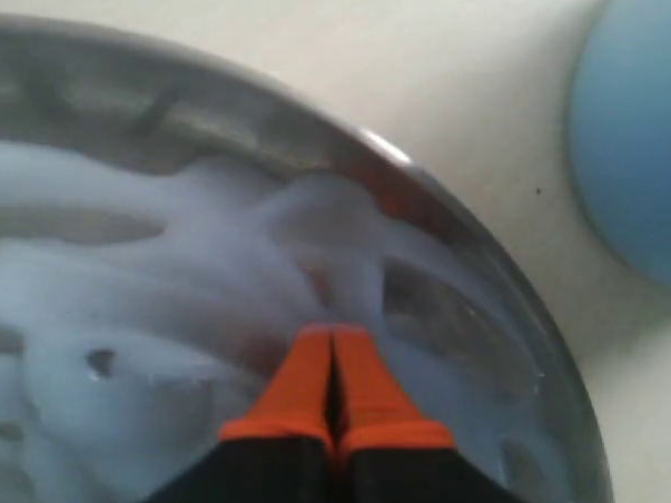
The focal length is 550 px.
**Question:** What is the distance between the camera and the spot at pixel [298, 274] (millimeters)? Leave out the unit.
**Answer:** 118

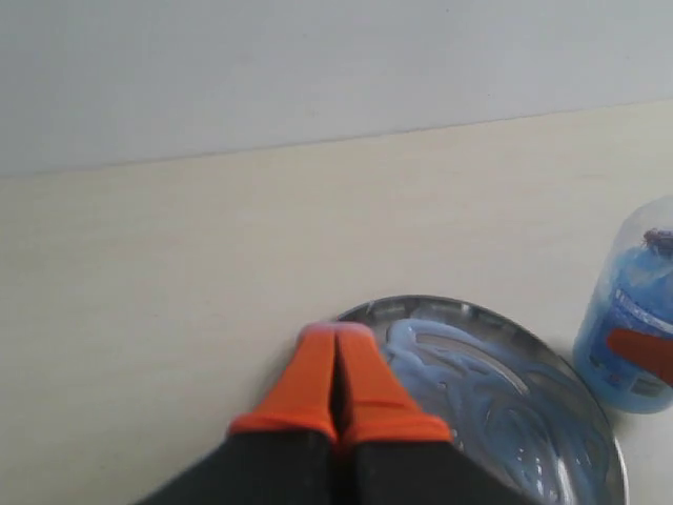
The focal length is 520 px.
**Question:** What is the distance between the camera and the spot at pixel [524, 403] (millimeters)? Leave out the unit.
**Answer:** 418

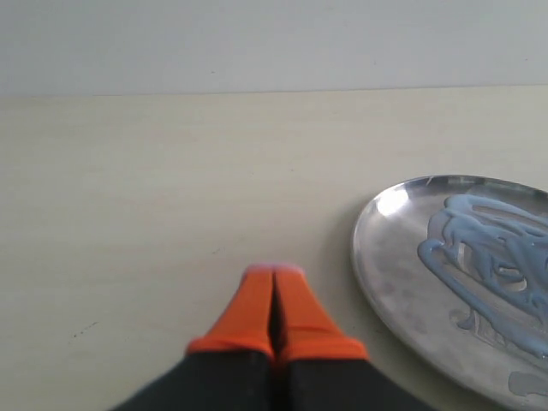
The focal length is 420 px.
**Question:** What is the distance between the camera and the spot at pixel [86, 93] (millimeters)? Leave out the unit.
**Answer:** 632

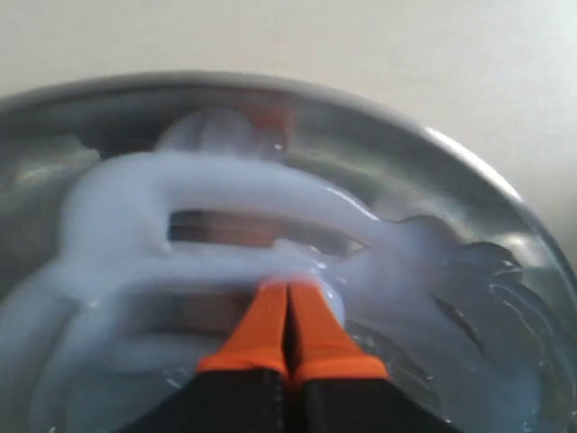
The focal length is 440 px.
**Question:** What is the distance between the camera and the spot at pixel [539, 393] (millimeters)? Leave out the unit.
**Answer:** 150

